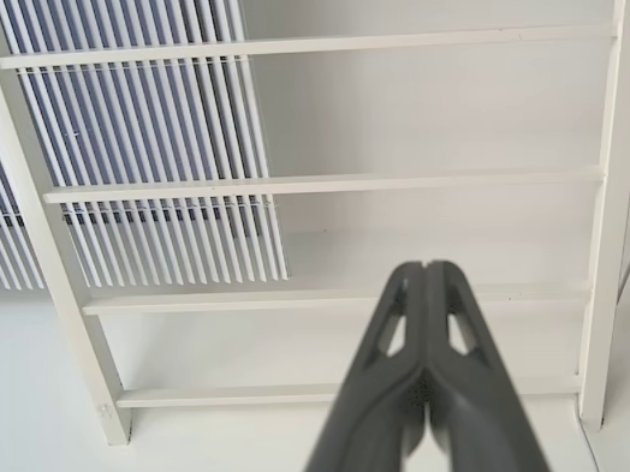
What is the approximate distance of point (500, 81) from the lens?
957mm

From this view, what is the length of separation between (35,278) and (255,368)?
48.3 centimetres

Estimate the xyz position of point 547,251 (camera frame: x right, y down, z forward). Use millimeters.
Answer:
(440, 29, 1054)

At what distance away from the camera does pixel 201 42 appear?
2.670 ft

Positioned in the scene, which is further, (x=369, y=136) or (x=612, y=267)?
(x=369, y=136)

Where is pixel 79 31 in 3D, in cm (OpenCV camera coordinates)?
(-31.8, -28.3, 85.7)

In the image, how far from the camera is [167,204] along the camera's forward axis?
979mm

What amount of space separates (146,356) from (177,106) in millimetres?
488

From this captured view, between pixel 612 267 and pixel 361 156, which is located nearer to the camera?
pixel 612 267

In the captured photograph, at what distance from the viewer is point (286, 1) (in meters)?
0.97

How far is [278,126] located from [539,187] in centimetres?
48.1

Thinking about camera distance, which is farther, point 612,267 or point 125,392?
point 125,392

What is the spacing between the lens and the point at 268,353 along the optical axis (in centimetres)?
108.7

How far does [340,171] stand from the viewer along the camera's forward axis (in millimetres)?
1091

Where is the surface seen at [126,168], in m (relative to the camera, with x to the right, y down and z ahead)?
(-0.280, -0.104, 0.945)

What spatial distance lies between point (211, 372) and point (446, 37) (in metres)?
0.71

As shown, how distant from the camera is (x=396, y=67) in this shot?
98.3cm

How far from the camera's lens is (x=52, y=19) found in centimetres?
85.8

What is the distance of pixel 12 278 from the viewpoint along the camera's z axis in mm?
1241

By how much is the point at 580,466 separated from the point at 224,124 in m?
0.79

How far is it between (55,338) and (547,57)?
3.408 feet
